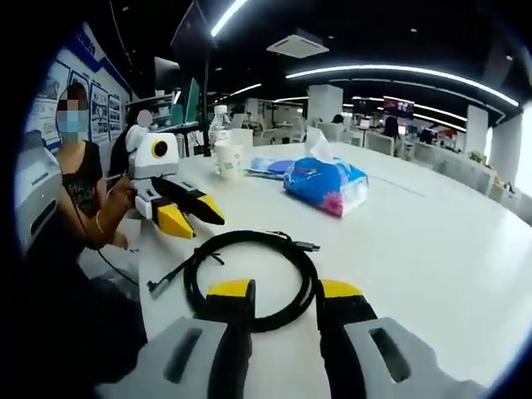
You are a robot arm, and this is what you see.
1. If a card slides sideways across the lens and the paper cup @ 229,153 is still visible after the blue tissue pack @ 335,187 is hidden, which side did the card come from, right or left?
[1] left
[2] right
2
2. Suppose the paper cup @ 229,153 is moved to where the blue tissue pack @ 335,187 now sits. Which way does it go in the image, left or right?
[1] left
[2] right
2
